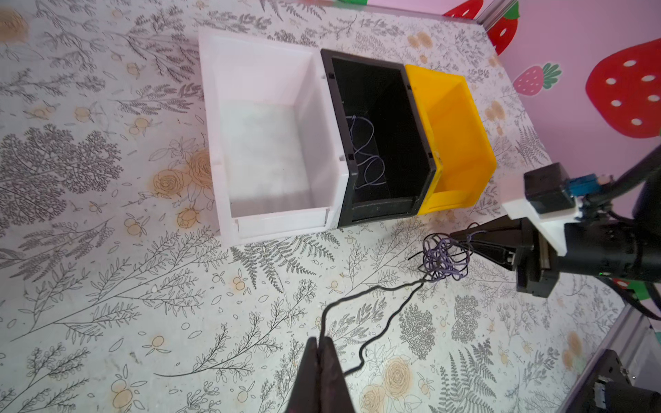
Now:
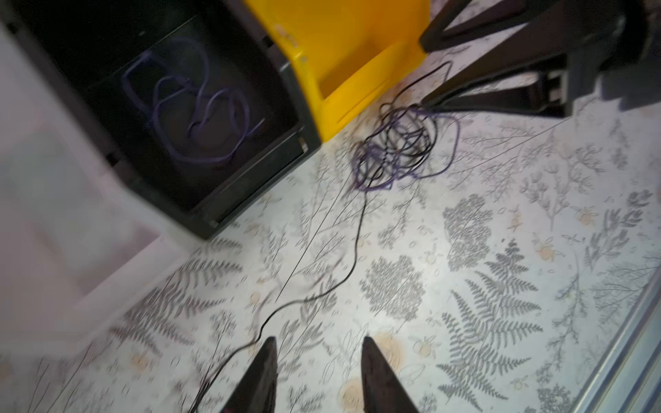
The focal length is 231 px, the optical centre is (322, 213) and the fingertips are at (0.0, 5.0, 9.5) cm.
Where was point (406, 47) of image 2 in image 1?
[469, 195]
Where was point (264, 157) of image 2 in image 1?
[392, 202]
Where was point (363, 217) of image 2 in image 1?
[413, 272]
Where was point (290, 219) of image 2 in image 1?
[373, 247]
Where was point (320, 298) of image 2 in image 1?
[373, 310]
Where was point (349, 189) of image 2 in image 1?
[411, 251]
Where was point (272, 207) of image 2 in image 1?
[366, 233]
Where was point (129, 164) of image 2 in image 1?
[354, 164]
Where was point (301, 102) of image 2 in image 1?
[426, 188]
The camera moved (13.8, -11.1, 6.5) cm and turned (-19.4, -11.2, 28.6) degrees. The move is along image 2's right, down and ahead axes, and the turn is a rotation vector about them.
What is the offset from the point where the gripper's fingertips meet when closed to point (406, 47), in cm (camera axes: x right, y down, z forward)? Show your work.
Match in image 1: (469, 195)
Lens distortion: small
Corrected for the turn = (469, 195) rotated by (19.4, 11.2, -28.6) degrees = (513, -8)
Parallax in x = 513 - 406 = 107 px
Pixels from centre = 513 - 322 = 191 px
Depth = (focal length * move right - pixels from centre * move ahead) / parallax = (231 * 13.8 - 191 * 6.5) / 107 = (3187.8 - 1241.5) / 107 = 1946.3 / 107 = 18.2 cm
Right of the camera ≈ 6.6 cm
Down from the camera ≈ -12.3 cm
From the fingertips = (right, down, depth) - fingertips = (6.6, -12.3, 18.2) - (0.0, 5.0, 9.5) = (6.6, -17.3, 8.7) cm
Between the fingers? no
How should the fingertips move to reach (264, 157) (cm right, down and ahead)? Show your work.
Match in image 1: (392, 202)
Lens distortion: small
Corrected for the turn = (392, 202) rotated by (19.4, 11.2, -28.6) degrees = (416, 65)
Parallax in x = 416 - 264 = 152 px
Pixels from centre = 416 - 322 = 94 px
Depth = (focal length * move right - pixels from centre * move ahead) / parallax = (231 * 13.8 - 94 * 6.5) / 152 = (3187.8 - 611) / 152 = 2576.8 / 152 = 17.0 cm
Right of the camera ≈ -4.3 cm
Down from the camera ≈ -3.9 cm
From the fingertips = (right, down, depth) - fingertips = (-4.3, -3.9, 17.0) - (0.0, 5.0, 9.5) = (-4.3, -8.9, 7.5) cm
Between the fingers? no
